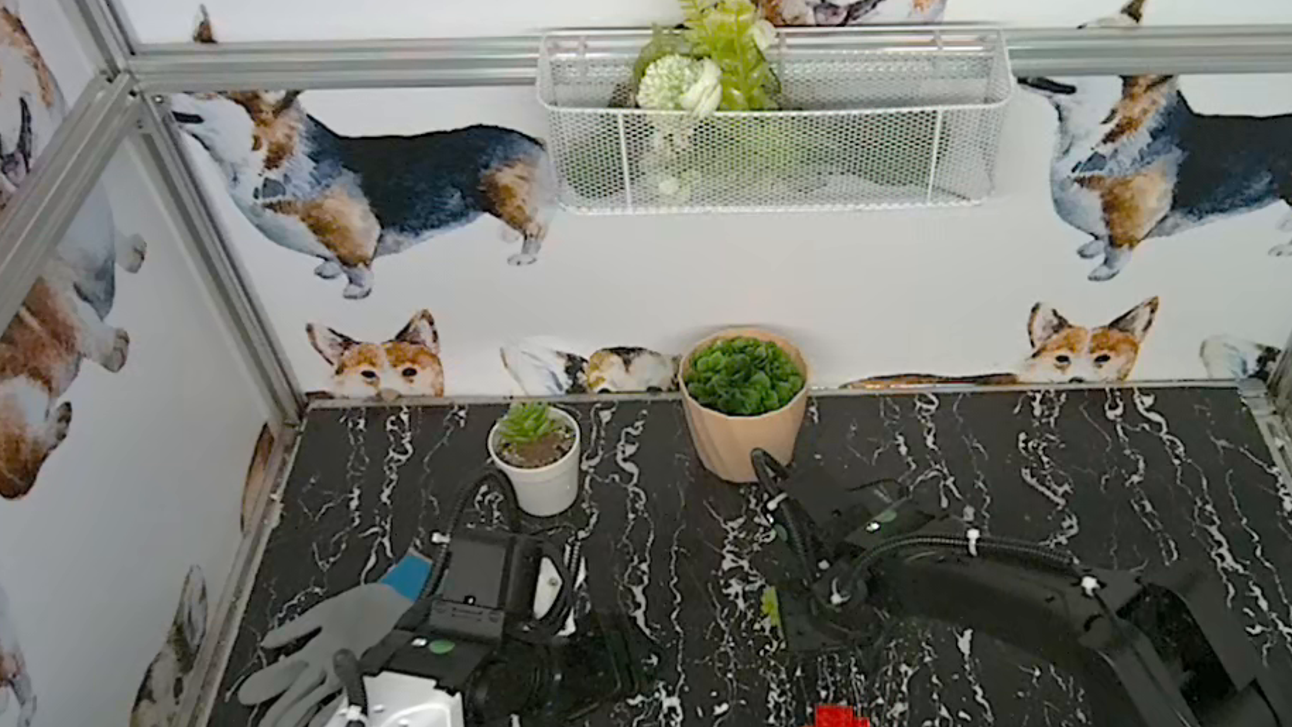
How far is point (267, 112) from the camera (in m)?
0.998
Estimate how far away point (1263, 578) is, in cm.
107.6
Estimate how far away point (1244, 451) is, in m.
1.189
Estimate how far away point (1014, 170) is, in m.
1.006
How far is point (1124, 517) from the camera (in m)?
1.133
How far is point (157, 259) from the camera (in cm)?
99.5
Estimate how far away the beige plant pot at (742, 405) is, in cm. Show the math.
True size ≈ 13.1 cm
Edge pixels: (678, 405), (806, 405)
Apparent size = 806 − 678 = 128 px
Focal length ≈ 1060 px
Depth = focal length × true size / apparent size = 1060 × 13.1 / 128 = 108.5 cm
